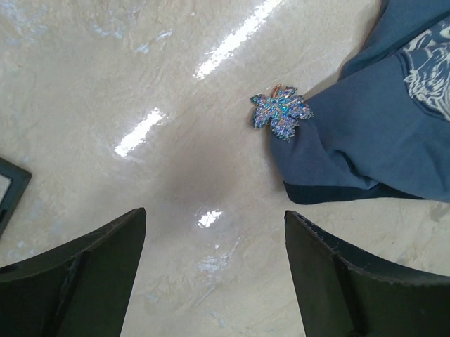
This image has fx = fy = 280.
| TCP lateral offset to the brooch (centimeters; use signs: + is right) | +4.5 |
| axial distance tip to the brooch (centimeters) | 7.3 |
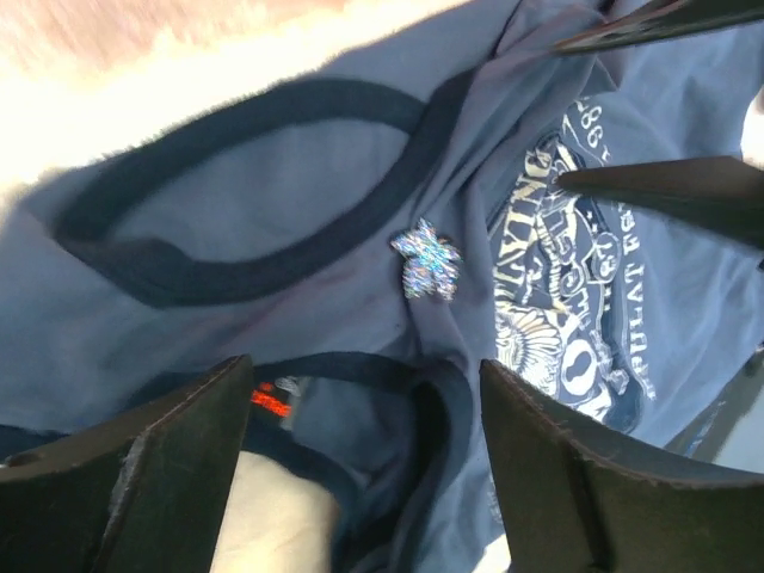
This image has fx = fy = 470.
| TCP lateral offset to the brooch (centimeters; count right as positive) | +2.7 |
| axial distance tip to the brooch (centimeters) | 8.2 |
